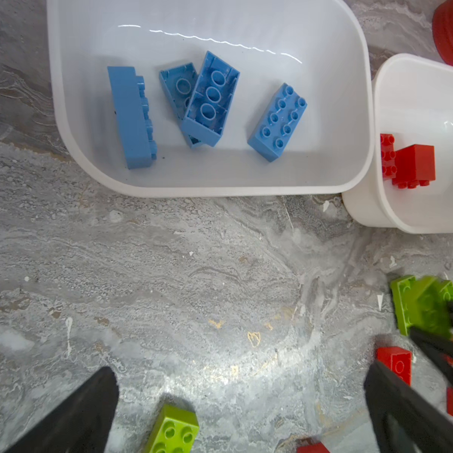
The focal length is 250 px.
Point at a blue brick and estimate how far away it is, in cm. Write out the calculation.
Pixel: (128, 83)
Endpoints: (116, 118), (147, 112)
Size in the image = sqrt((147 - 116)^2 + (118 - 112)^2) = 32 px
Real size: about 2.2 cm
Distance = focal length * real size / size in the image = 250 * 2.2 / 32 = 17.2 cm
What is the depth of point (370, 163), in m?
0.22
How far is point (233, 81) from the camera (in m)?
0.22
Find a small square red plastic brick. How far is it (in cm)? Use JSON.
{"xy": [395, 356], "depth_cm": 28.6}
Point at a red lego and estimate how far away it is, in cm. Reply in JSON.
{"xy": [415, 157], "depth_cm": 28.6}
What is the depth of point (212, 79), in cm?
20.9
